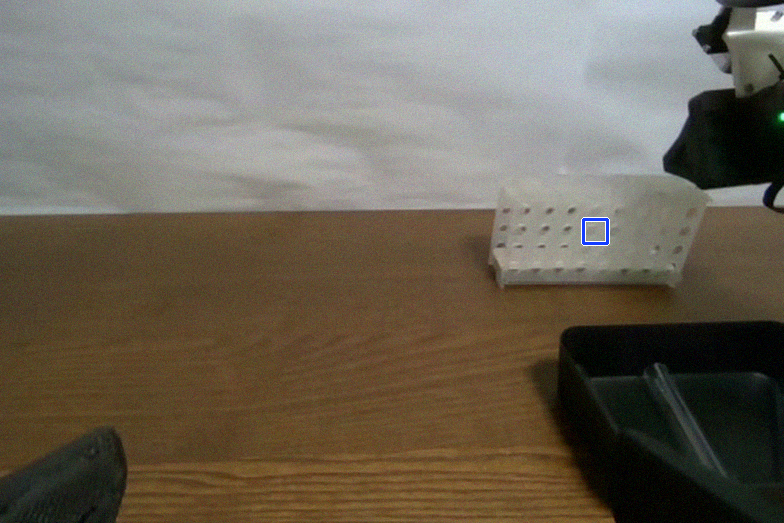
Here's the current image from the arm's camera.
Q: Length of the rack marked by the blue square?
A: 0.191 meters
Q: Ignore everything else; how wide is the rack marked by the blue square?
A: 0.105 meters
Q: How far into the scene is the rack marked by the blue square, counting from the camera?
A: 0.458 meters
